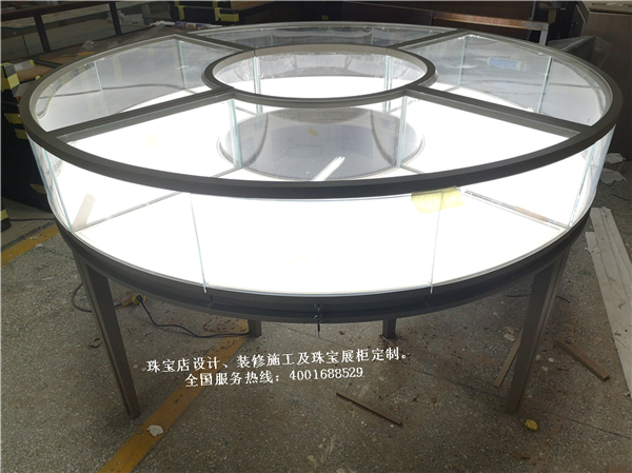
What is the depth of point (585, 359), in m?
1.89
